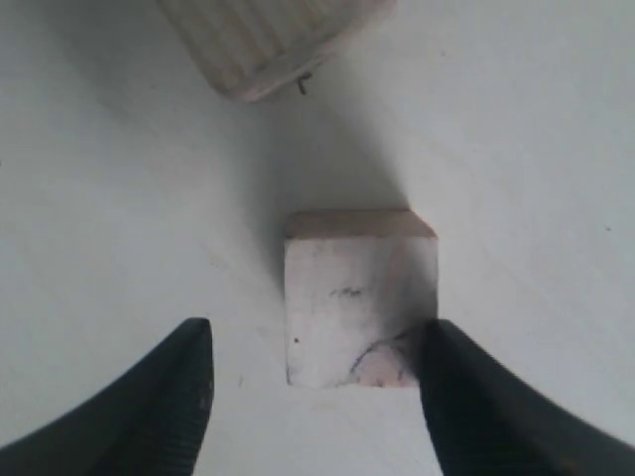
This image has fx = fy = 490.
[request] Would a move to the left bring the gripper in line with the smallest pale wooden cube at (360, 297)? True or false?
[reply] False.
